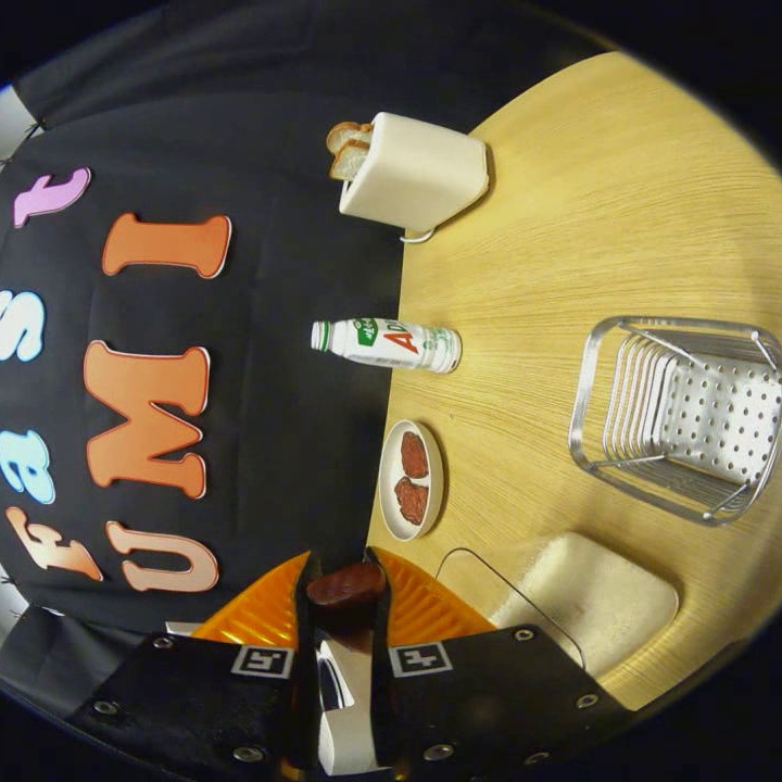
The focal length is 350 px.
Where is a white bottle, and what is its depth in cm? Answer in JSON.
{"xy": [386, 342], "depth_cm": 38.0}
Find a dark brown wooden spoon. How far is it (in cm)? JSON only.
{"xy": [344, 583], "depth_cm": 10.3}
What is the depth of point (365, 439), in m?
0.785
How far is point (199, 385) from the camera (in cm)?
67.9
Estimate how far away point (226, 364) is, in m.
0.689
